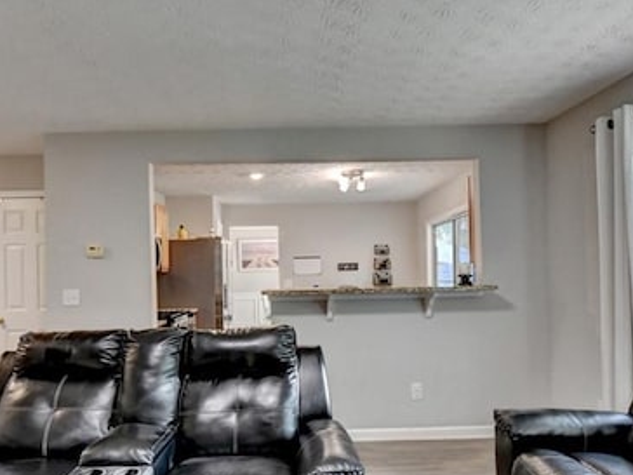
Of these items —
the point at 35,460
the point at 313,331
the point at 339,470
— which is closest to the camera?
the point at 339,470

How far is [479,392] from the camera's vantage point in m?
4.52

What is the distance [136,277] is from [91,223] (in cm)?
57

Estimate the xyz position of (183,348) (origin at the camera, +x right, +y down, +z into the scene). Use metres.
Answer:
(-0.68, 0.57, 2.71)

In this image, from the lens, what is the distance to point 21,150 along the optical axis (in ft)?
16.1

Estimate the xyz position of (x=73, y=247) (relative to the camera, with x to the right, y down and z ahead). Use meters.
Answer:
(-1.96, 0.09, 4.27)

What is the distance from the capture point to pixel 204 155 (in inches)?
174

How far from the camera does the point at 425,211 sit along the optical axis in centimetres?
847

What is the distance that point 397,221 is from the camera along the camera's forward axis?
8.95 m

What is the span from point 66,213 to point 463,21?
323 centimetres

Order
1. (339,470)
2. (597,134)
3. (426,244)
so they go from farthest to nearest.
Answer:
1. (426,244)
2. (597,134)
3. (339,470)

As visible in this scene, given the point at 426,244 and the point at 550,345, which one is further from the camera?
the point at 426,244

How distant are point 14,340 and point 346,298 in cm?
321

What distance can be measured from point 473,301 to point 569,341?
0.74 meters

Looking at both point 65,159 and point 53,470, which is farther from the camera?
point 65,159

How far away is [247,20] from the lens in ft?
8.51

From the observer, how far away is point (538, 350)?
14.9 ft

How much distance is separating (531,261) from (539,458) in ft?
7.97

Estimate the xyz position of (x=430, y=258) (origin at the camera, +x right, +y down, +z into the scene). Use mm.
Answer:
(1672, 328, 8262)

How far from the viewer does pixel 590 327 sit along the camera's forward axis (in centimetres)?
398

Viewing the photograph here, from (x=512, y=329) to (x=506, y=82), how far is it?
78.8 inches

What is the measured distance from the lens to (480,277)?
455cm

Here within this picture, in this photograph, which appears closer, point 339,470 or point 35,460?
point 339,470
